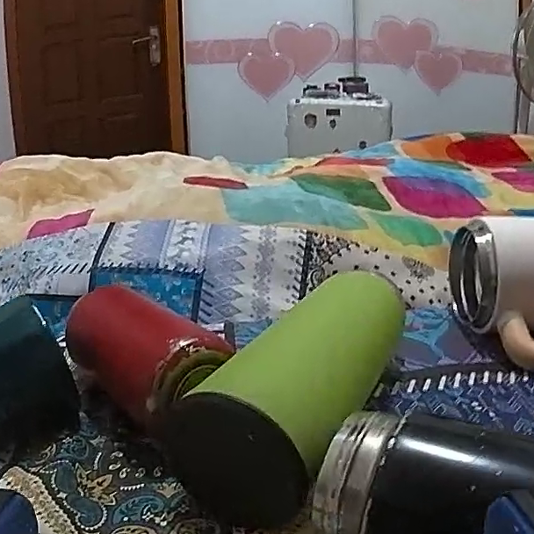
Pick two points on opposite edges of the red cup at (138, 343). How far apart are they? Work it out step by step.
Real size ≈ 5.5 cm
Endpoints: (98, 381), (173, 311)
Size in the image = sqrt((173 - 98)^2 + (381 - 311)^2) = 103 px
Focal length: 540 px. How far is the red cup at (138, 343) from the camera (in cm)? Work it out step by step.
Distance = focal length * real size / size in the image = 540 * 5.5 / 103 = 28.8 cm
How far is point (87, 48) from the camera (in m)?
2.382
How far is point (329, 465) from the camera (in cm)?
17.5
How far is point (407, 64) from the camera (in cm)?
199.7
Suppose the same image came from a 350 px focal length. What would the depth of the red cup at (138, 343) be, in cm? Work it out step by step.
Distance = focal length * real size / size in the image = 350 * 5.5 / 103 = 18.7 cm
